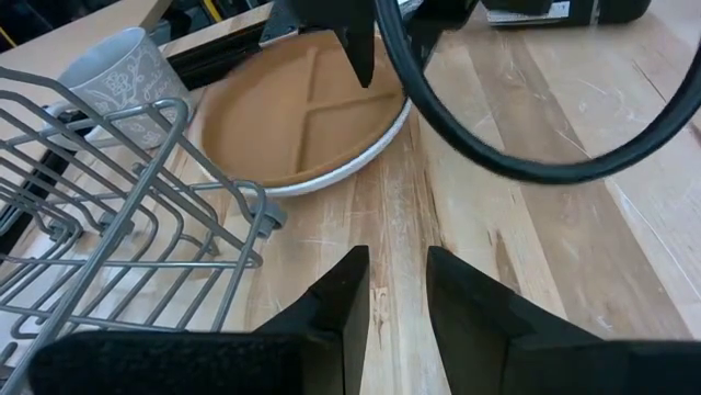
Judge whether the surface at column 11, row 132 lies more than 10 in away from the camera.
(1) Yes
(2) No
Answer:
1
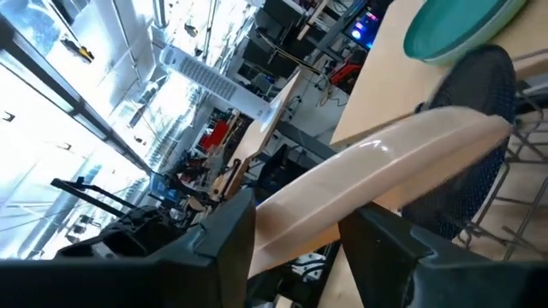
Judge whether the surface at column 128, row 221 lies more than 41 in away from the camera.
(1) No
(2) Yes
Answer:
1
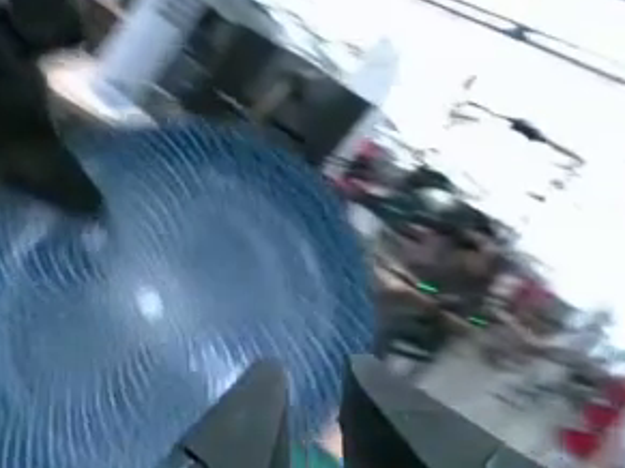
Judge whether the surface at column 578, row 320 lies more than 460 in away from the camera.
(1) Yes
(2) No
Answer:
2
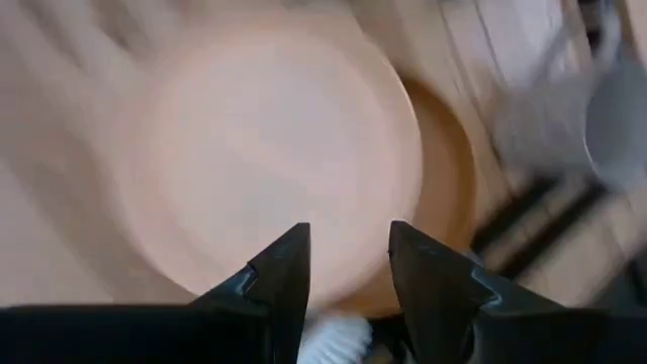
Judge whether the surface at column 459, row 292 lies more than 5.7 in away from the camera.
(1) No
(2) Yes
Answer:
1
